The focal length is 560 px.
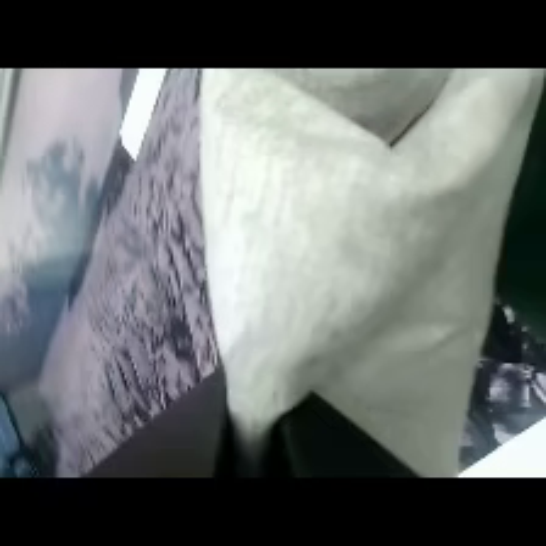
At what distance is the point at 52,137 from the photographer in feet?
2.717

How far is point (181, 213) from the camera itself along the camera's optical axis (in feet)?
2.140

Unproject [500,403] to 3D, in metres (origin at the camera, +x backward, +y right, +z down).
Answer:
(-0.430, 0.201, 0.077)

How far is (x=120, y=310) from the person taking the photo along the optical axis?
0.792m

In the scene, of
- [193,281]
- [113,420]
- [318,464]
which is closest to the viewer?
[318,464]

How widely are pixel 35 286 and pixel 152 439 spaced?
3.008 ft

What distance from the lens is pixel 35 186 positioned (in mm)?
897

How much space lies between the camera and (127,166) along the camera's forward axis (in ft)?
2.333

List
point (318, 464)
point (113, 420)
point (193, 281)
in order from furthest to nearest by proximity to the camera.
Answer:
point (113, 420) > point (193, 281) > point (318, 464)

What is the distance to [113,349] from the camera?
827 mm

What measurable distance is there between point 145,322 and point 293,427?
0.642 meters

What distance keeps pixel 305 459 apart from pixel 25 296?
3.188 ft

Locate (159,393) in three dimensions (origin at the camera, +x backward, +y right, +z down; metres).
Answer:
(-0.758, -0.107, 0.123)

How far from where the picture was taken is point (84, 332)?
0.879 metres

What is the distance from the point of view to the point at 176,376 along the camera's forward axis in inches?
28.59

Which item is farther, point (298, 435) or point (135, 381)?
point (135, 381)

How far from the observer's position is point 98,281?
2.688 feet

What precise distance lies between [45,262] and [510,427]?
2.434ft

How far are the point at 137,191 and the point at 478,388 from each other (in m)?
0.463

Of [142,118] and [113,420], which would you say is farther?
[113,420]

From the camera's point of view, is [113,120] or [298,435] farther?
[113,120]

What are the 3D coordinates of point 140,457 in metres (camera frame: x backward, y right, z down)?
(-0.105, -0.018, 0.029)
